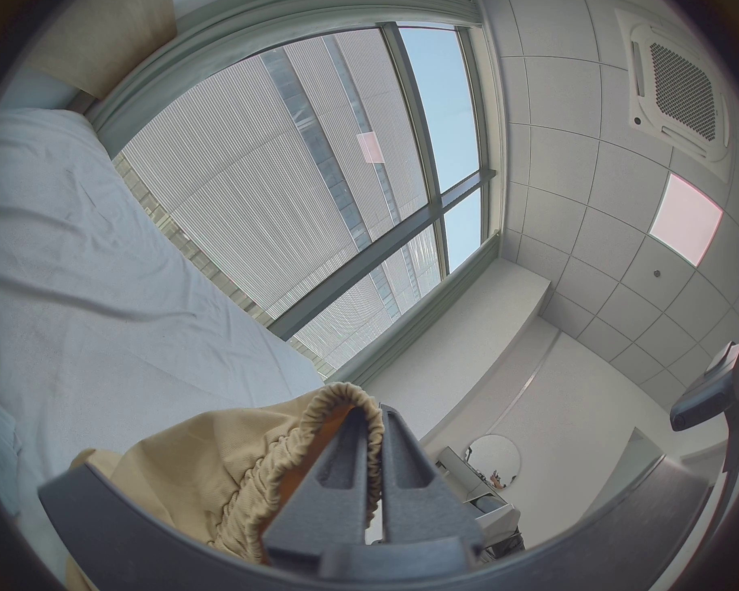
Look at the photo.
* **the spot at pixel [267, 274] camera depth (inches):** 46
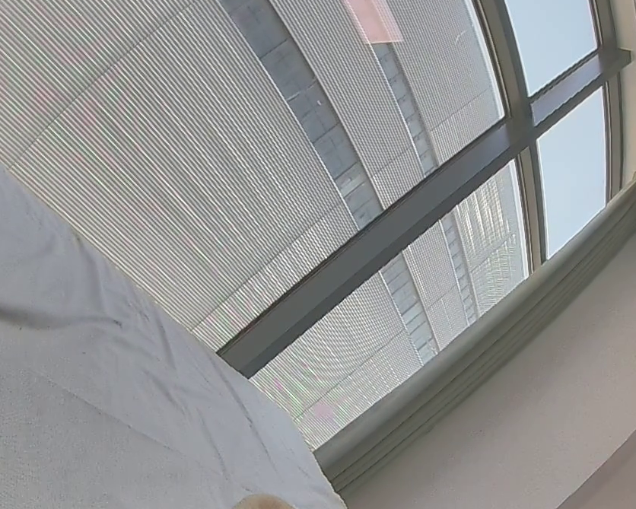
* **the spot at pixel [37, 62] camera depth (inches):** 32
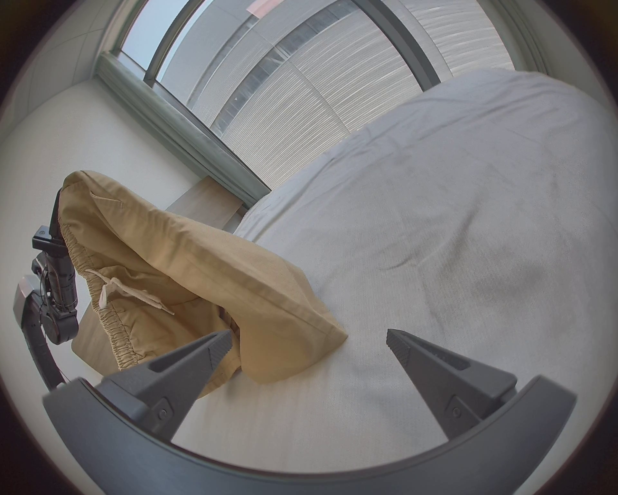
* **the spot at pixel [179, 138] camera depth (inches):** 37
